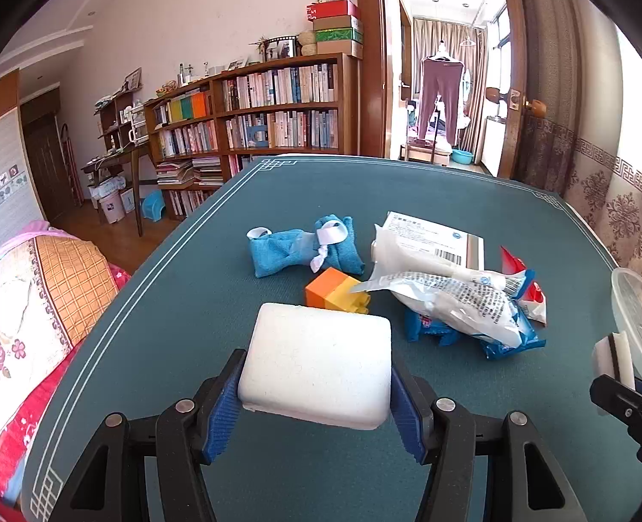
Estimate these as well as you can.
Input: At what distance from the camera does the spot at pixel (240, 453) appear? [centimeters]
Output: I'd say 12.6 centimeters.
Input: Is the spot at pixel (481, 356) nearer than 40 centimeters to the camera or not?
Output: Yes.
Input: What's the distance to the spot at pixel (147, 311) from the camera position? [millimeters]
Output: Close to 225 millimeters.
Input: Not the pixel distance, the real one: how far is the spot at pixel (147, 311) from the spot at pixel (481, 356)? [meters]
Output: roughly 0.314 meters
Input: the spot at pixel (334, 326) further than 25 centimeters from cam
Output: No.
